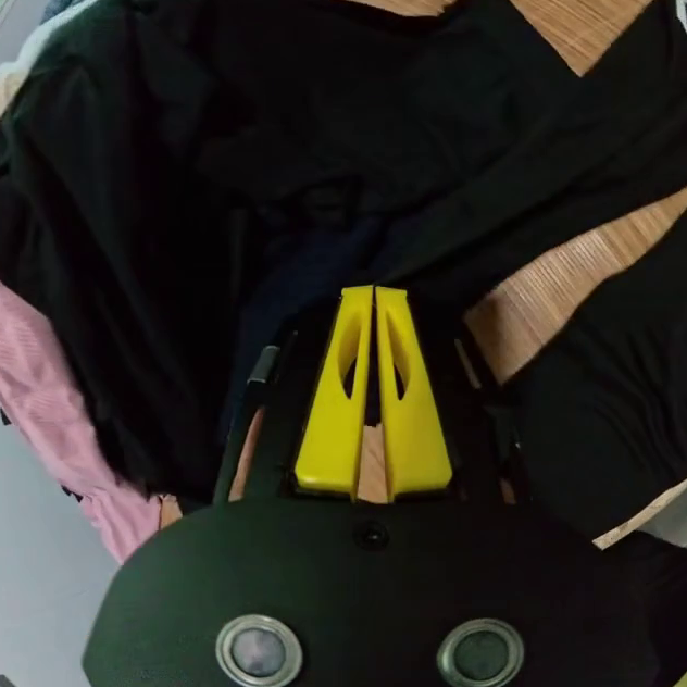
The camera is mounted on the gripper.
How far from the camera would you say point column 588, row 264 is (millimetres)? Depth: 274mm.
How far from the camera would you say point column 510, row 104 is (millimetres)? It's roughly 268mm from the lens.
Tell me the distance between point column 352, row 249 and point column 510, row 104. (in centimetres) About 27.6cm.
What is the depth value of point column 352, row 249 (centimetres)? The depth is 33.7cm.
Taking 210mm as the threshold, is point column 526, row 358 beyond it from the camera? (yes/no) Yes
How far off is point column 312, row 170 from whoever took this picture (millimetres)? It's 285mm away.
